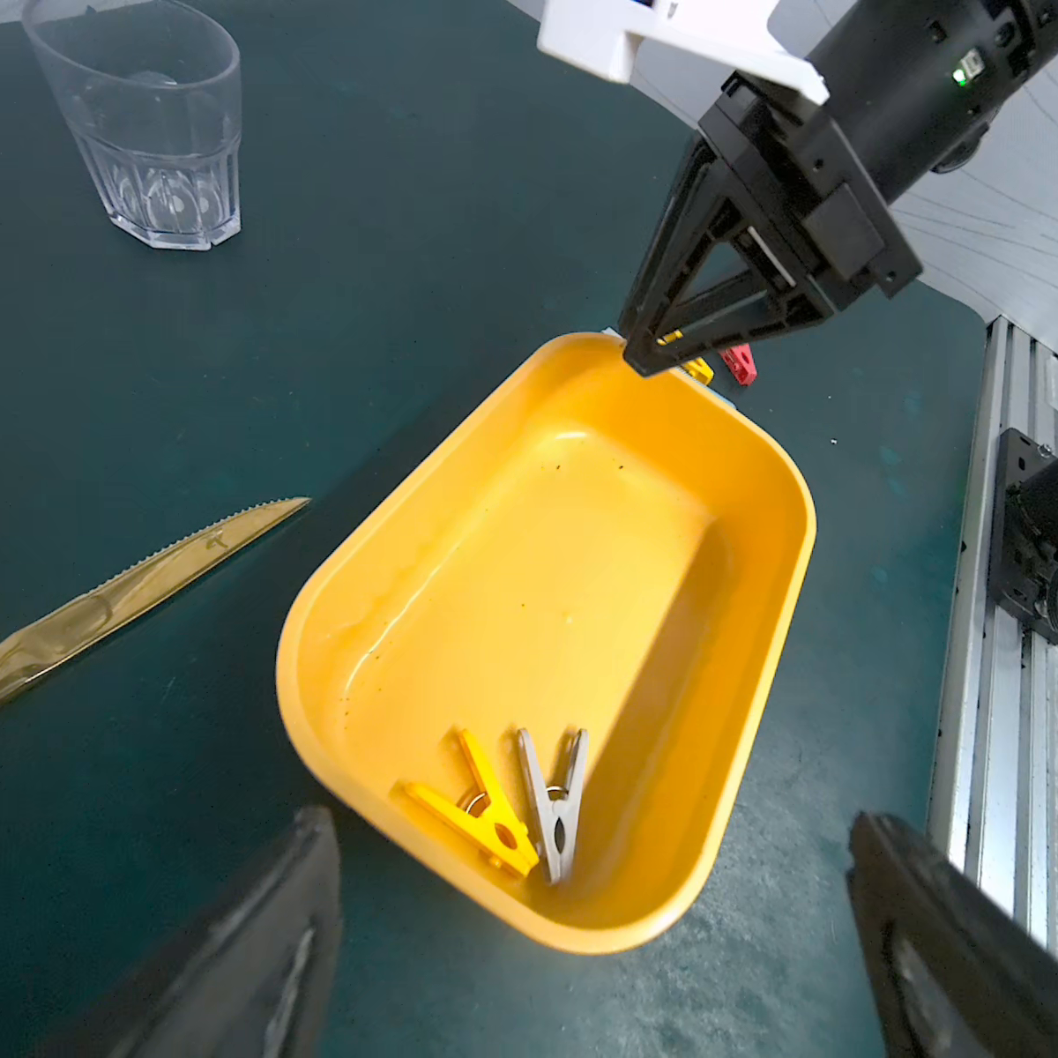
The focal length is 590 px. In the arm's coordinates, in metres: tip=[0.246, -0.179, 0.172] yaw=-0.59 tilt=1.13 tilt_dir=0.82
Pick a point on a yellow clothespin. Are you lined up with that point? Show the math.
Yellow clothespin: pixel (491, 828)
Where the gripper would land if it went straight down: (497, 903)
Offset right in the picture ≈ 0.005 m
Offset up in the picture ≈ 0.027 m
Picture right, in the arm's axes = (cos(yaw), sin(yaw)) = (cos(-0.59), sin(-0.59)) = (0.831, -0.556)
Picture up, in the arm's axes = (-sin(yaw), cos(yaw)) = (0.556, 0.831)
Move = offset right × picture right + offset up × picture up = 0.005 × (0.831, -0.556) + 0.027 × (0.556, 0.831) = (0.019, 0.020) m
Target = tip + move = (0.246, -0.179) + (0.019, 0.020) = (0.265, -0.159) m
Distance to move = √(0.019² + 0.020²) = 0.028 m
Lined up (within 0.02 m)? 0.028 ≥ 0.02, so no
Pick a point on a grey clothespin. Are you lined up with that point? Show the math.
Grey clothespin: pixel (555, 813)
Where the gripper would land if it went straight down: (497, 903)
Offset right in the picture ≈ 0.030 m
Offset up in the picture ≈ 0.034 m
Picture right, in the arm's axes = (cos(yaw), sin(yaw)) = (cos(-0.59), sin(-0.59)) = (0.831, -0.556)
Picture up, in the arm's axes = (-sin(yaw), cos(yaw)) = (0.556, 0.831)
Move = offset right × picture right + offset up × picture up = 0.030 × (0.831, -0.556) + 0.034 × (0.556, 0.831) = (0.044, 0.012) m
Target = tip + move = (0.246, -0.179) + (0.044, 0.012) = (0.290, -0.167) m
Distance to move = √(0.044² + 0.012²) = 0.046 m
Lined up (within 0.02 m)? 0.046 ≥ 0.02, so no
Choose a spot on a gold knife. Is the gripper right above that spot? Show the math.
Gold knife: pixel (44, 644)
Where the gripper would land if it went straight down: (497, 903)
Offset right in the picture ≈ -0.163 m
Offset up in the picture ≈ 0.075 m
Picture right, in the arm's axes = (cos(yaw), sin(yaw)) = (cos(-0.59), sin(-0.59)) = (0.831, -0.556)
Picture up, in the arm's axes = (-sin(yaw), cos(yaw)) = (0.556, 0.831)
Move = offset right × picture right + offset up × picture up = -0.163 × (0.831, -0.556) + 0.075 × (0.556, 0.831) = (-0.094, 0.153) m
Target = tip + move = (0.246, -0.179) + (-0.094, 0.153) = (0.152, -0.026) m
Distance to move = √((-0.094)² + 0.153²) = 0.180 m
Lined up (within 0.02 m)? 0.180 ≥ 0.02, so no
